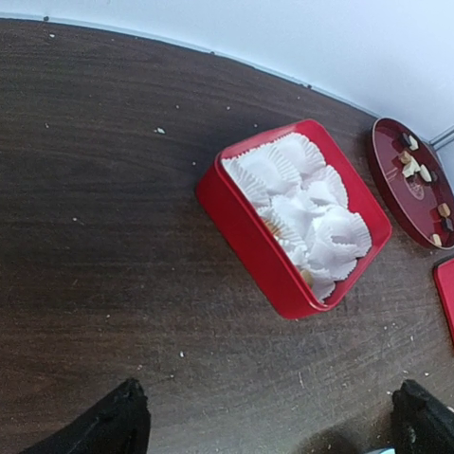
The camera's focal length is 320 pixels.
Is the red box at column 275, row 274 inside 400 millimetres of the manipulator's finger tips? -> yes
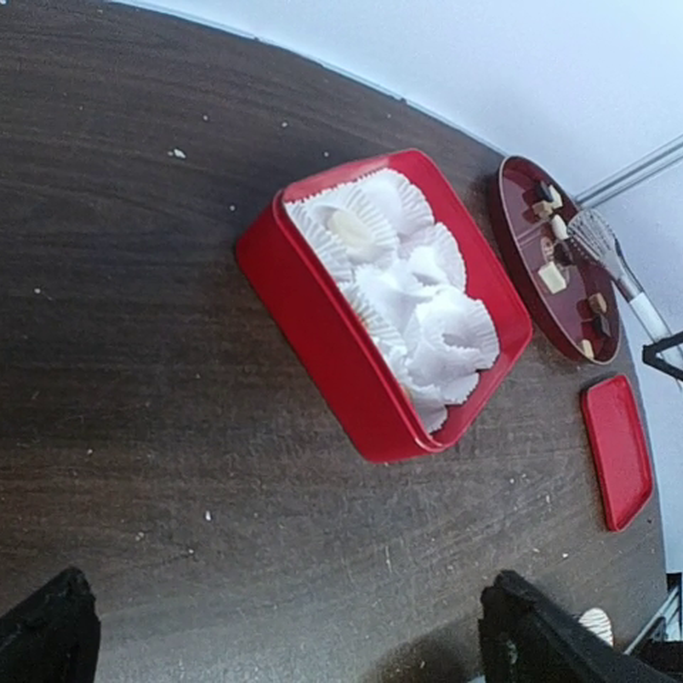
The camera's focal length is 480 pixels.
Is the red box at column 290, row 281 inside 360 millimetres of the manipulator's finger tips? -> yes
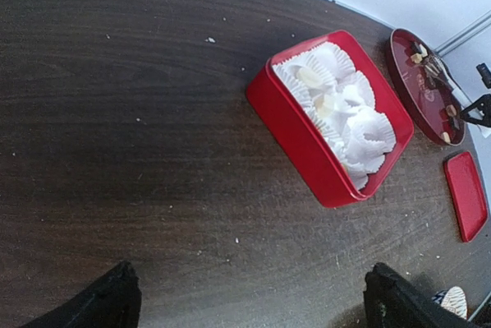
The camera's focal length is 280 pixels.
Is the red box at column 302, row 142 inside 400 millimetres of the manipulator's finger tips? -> yes
